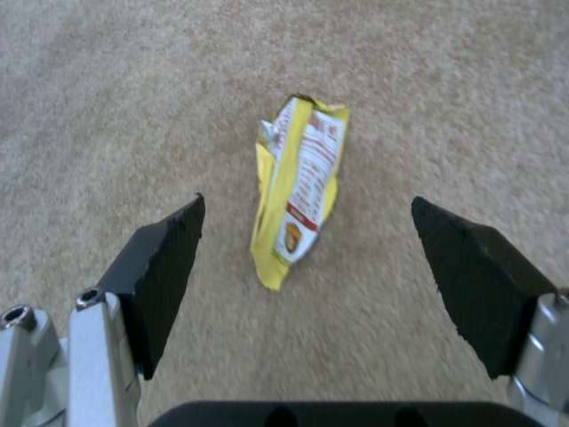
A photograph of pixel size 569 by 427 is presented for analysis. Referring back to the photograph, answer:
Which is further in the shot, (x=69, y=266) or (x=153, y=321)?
(x=69, y=266)

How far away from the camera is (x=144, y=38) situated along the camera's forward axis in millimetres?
282

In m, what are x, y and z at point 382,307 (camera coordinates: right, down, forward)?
(0.058, 0.042, 0.170)

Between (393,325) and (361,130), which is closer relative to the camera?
(393,325)

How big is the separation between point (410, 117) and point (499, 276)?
151 mm

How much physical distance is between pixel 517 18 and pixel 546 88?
0.06m

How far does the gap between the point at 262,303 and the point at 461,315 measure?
11.3cm

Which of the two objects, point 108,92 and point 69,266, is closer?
point 69,266

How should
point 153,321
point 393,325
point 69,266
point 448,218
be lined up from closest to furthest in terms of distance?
point 153,321
point 448,218
point 393,325
point 69,266

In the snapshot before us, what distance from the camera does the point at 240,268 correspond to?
191 millimetres

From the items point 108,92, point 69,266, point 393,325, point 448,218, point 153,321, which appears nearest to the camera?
point 153,321

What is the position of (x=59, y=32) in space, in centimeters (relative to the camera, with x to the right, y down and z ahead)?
(-24.3, -14.6, 30.6)

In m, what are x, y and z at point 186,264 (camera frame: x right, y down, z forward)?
(-0.038, 0.015, 0.110)

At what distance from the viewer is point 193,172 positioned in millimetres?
221

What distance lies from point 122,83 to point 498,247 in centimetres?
29.7

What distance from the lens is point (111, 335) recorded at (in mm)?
67

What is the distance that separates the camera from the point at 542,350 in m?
0.07

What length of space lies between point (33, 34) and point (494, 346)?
442mm

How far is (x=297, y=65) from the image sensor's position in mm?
246

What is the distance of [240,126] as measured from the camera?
23.1 cm

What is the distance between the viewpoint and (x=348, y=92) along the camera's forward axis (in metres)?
0.23

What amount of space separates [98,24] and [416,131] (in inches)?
12.81

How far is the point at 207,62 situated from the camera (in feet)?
0.85
